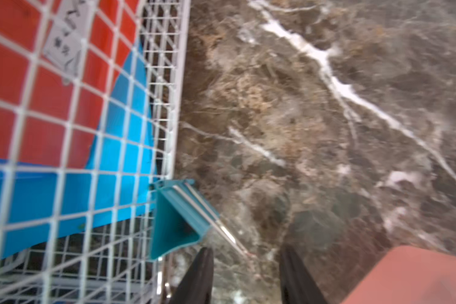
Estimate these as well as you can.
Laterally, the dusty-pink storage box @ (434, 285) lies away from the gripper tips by 12.1 centimeters to the right.
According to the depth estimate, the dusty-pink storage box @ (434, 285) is 13.0 centimeters from the camera.
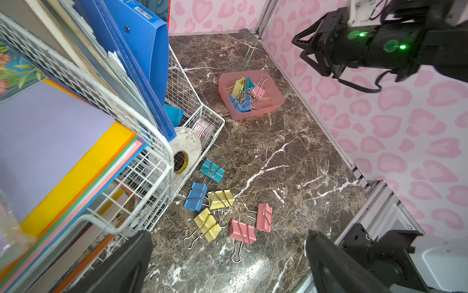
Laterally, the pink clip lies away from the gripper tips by 2.7 centimeters to the right.
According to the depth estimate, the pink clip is 32.3 centimeters from the camera.
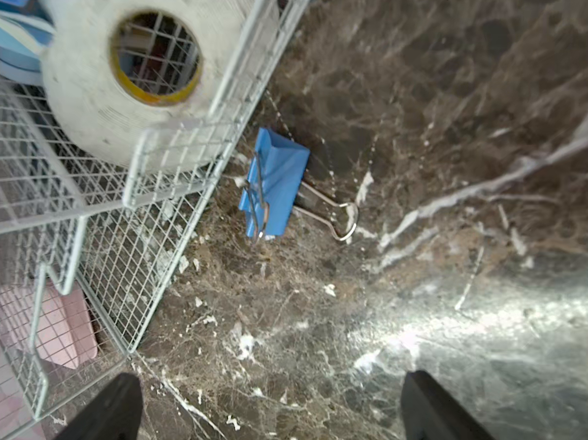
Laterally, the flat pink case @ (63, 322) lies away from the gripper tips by 22.0 centimeters to the left.
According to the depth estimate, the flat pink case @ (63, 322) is 35.2 centimeters from the camera.
